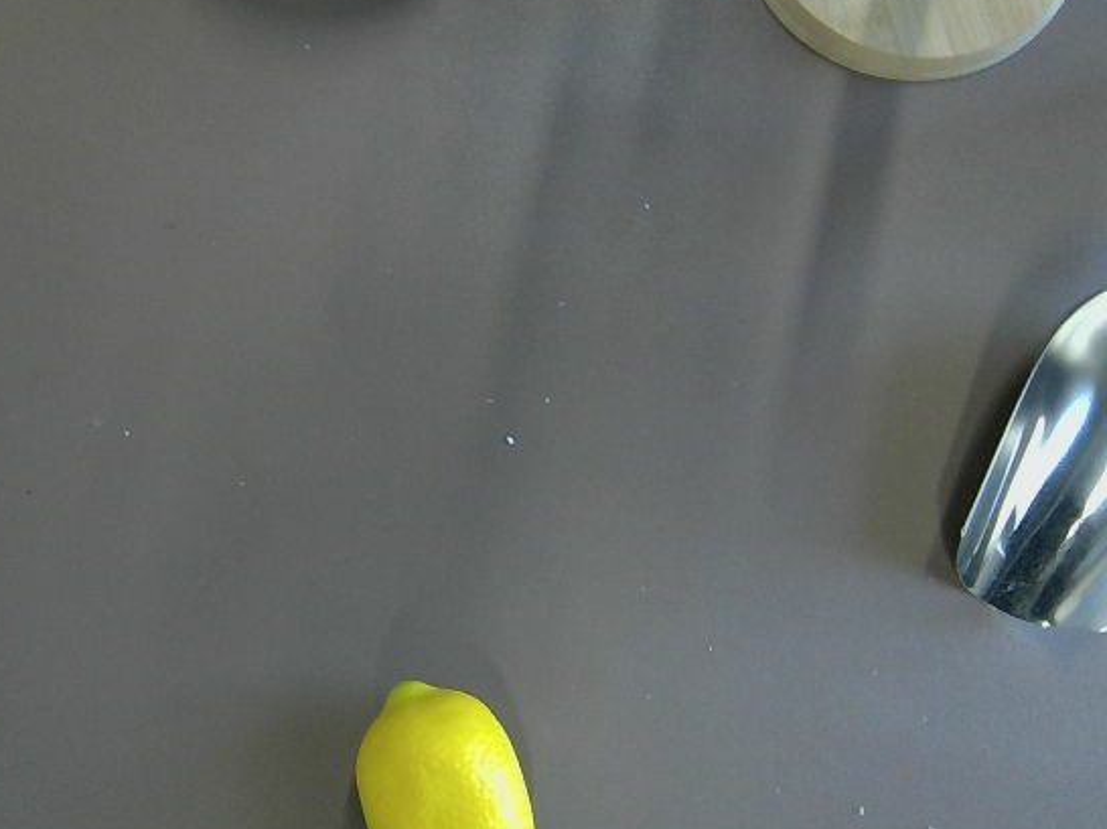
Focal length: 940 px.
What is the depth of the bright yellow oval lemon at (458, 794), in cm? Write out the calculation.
Real size: about 6.0 cm
Endpoints: (365, 818), (524, 778)
Size in pixels = sqrt((524 - 365)^2 + (818 - 778)^2) = 164 px
Distance from the camera = focal length * real size / size in pixels = 940 * 6.0 / 164 = 34.4 cm
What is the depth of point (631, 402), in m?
0.405
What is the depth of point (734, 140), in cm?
41.5
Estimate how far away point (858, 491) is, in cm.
39.7
